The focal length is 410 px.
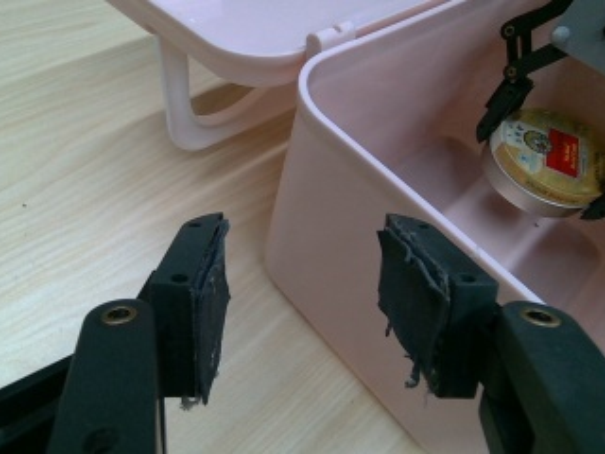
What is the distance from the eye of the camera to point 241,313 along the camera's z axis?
0.733 feet

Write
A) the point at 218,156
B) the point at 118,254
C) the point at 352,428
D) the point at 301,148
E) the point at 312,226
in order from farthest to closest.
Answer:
the point at 218,156
the point at 118,254
the point at 352,428
the point at 312,226
the point at 301,148

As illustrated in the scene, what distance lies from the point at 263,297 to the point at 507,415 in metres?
0.171

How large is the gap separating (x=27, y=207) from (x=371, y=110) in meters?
0.205

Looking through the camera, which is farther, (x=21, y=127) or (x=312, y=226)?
(x=21, y=127)

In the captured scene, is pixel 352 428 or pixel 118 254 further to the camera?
pixel 118 254

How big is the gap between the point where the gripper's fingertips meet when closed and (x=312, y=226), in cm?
6.0

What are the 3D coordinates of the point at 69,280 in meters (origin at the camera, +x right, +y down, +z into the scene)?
(-0.126, 0.029, 0.212)

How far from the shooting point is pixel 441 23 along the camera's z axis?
20.5cm

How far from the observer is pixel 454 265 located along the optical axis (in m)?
0.081

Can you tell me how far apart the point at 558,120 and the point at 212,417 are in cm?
26.7

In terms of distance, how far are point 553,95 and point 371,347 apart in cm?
21.1

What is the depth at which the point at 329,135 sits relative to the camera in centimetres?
13.2

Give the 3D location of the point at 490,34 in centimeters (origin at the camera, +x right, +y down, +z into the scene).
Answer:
(11.4, -11.7, 25.9)

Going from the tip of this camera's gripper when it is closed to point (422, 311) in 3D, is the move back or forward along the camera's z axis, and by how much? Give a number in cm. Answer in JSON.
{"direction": "back", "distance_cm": 3.0}

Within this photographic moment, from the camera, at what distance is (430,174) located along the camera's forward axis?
30.9 centimetres

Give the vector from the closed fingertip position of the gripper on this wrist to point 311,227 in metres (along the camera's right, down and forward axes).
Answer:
(0.003, -0.007, 0.061)

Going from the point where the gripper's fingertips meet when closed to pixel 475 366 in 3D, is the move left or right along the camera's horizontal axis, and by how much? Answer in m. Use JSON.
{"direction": "right", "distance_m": 0.032}

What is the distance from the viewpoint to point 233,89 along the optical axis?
0.325m

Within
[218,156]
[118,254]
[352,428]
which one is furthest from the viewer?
[218,156]

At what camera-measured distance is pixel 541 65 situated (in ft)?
0.764

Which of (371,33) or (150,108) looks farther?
(150,108)

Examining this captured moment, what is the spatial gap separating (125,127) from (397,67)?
0.614ft

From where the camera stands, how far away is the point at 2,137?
0.254 metres

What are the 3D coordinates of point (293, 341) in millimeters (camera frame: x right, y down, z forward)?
(-5, 61, 221)

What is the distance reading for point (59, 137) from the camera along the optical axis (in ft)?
0.862

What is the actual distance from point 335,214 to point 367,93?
0.075m
